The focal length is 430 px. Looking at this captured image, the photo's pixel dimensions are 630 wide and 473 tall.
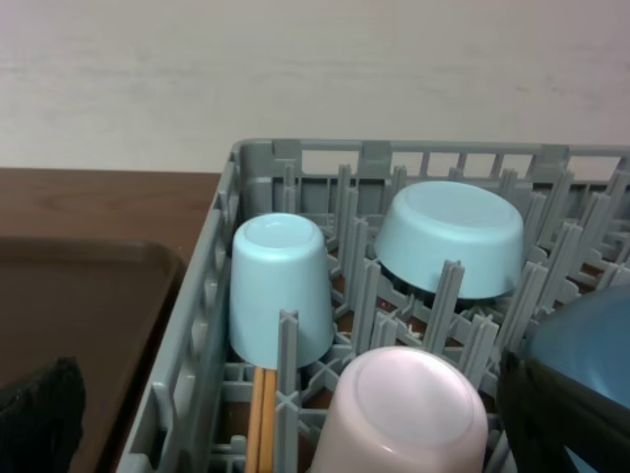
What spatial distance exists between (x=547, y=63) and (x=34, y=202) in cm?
66.3

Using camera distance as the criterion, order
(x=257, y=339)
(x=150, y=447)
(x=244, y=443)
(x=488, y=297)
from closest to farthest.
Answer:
(x=150, y=447), (x=244, y=443), (x=257, y=339), (x=488, y=297)

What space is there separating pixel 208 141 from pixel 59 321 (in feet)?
1.080

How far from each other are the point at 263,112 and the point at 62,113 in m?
0.281

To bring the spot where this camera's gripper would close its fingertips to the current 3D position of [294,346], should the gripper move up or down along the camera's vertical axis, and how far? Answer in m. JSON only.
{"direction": "down", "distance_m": 0.026}

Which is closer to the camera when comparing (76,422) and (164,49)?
(76,422)

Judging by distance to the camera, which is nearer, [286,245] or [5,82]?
[286,245]

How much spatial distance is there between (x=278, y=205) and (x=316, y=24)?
236mm

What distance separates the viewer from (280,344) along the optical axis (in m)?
0.236

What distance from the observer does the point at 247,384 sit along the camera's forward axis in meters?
0.273

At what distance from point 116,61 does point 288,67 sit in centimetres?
22.4

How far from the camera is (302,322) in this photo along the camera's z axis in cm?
26.5

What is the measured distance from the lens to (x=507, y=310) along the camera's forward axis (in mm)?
328

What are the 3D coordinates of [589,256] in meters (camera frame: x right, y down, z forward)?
(0.269, 0.020, 0.440)

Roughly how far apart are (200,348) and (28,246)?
0.300 meters

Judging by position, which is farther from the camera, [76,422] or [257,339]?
[257,339]

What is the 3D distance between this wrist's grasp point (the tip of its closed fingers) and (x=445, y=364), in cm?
10.8

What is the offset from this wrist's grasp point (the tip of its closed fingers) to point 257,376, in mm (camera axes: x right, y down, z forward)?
(-29, 55, 177)

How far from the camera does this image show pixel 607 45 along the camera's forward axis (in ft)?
1.768

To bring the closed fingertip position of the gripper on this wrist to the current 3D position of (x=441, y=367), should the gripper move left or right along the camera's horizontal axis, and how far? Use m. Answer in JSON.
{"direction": "right", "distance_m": 0.059}

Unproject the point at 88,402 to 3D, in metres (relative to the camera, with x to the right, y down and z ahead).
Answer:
(-0.150, 0.110, 0.269)

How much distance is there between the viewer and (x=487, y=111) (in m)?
0.573

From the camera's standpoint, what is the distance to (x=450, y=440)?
15.0 centimetres

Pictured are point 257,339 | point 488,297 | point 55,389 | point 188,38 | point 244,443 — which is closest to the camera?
point 55,389

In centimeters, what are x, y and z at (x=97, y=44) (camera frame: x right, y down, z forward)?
(-27.8, -24.6, 52.0)

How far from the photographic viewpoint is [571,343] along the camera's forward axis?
221 mm

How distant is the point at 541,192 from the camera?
0.467 meters
